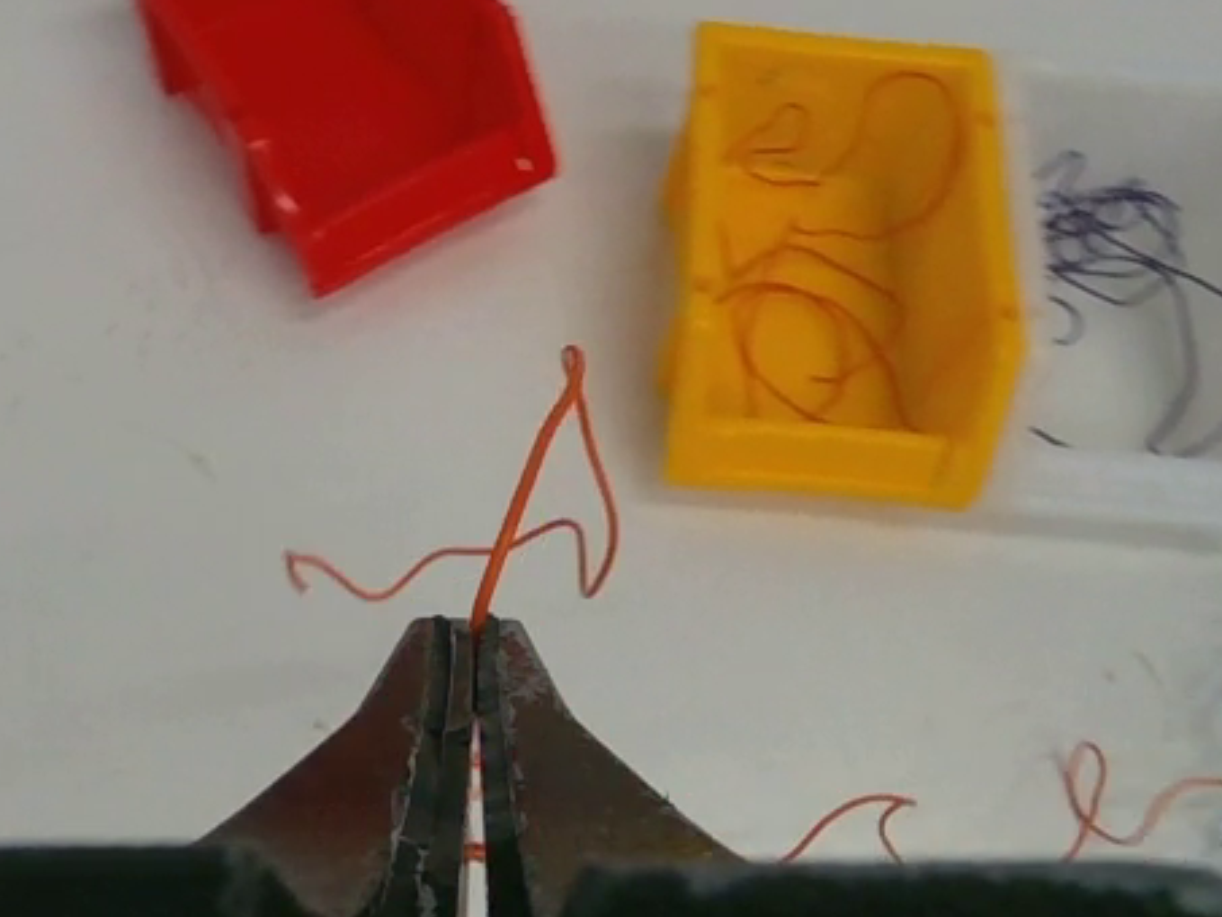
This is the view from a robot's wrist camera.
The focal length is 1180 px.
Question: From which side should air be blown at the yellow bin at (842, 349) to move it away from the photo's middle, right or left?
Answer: Left.

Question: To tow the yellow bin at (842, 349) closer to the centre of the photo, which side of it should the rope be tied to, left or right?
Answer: Left.

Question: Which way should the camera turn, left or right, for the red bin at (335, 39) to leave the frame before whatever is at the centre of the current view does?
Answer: Right.

